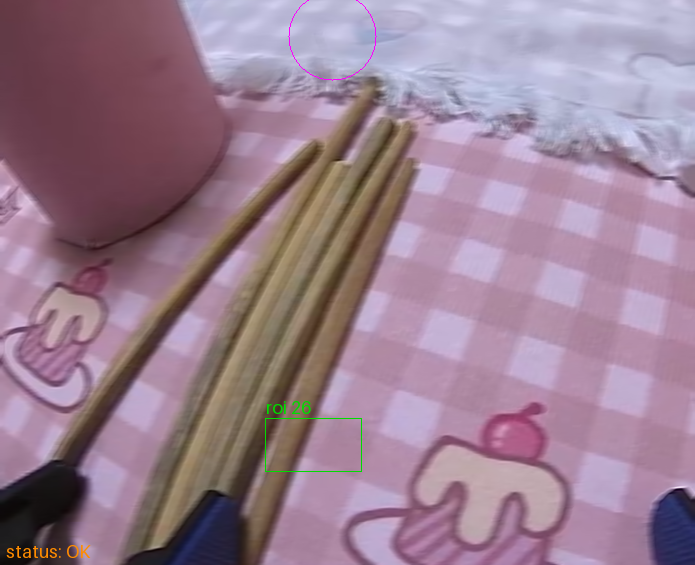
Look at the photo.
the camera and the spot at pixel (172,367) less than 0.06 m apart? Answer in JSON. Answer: {"result": false}
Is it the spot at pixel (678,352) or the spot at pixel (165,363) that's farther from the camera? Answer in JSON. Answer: {"result": "spot at pixel (165,363)"}
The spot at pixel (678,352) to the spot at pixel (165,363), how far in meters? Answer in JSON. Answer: {"result_m": 0.142}
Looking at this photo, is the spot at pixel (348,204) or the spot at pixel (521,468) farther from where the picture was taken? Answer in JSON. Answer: {"result": "spot at pixel (348,204)"}
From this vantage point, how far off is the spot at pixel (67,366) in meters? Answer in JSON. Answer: {"result_m": 0.155}
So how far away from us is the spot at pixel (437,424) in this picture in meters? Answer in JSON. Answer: {"result_m": 0.122}
